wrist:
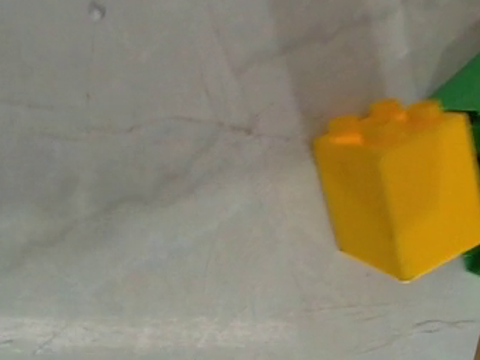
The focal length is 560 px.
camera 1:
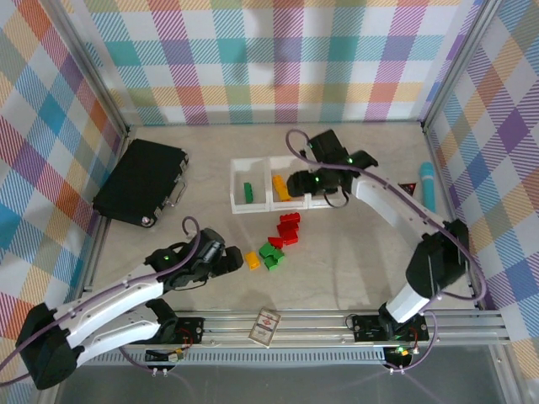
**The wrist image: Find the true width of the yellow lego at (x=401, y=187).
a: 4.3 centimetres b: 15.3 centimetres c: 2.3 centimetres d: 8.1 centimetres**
a

